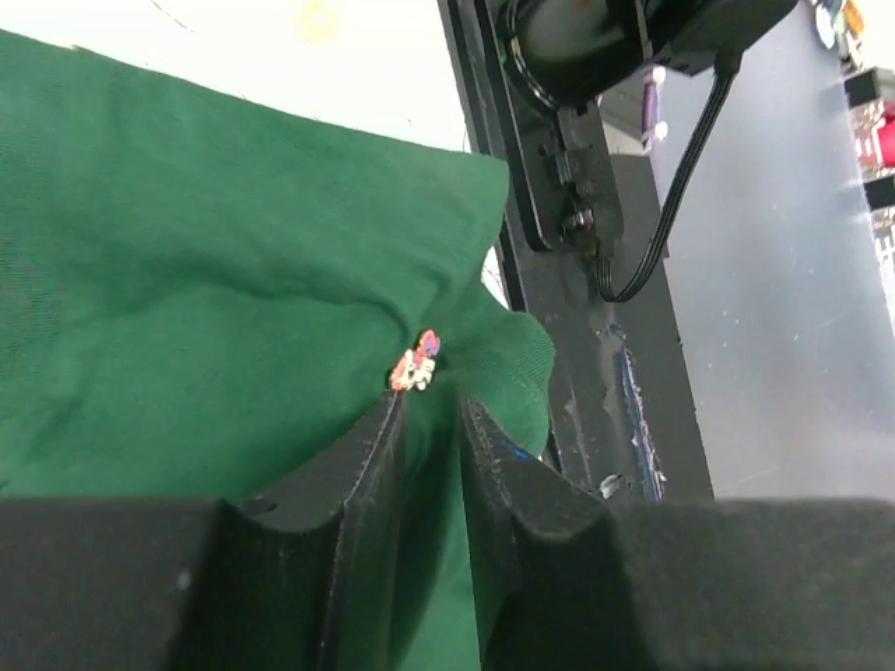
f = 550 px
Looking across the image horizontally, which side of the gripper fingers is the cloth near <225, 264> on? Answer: left
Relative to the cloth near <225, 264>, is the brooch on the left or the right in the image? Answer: right
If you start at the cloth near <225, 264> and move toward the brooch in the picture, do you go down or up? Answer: down
